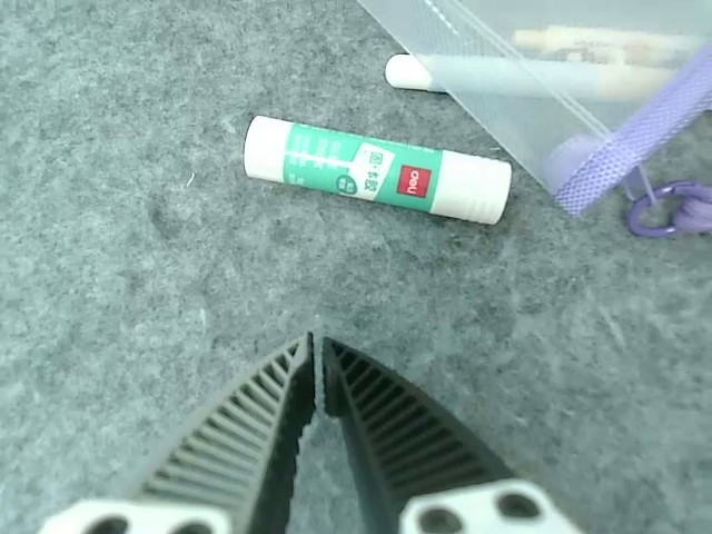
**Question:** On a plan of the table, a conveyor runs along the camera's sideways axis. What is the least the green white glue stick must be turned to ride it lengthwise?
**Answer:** ~11°

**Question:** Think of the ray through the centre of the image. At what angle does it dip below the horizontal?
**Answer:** ~72°

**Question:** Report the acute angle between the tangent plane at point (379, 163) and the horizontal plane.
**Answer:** ~16°

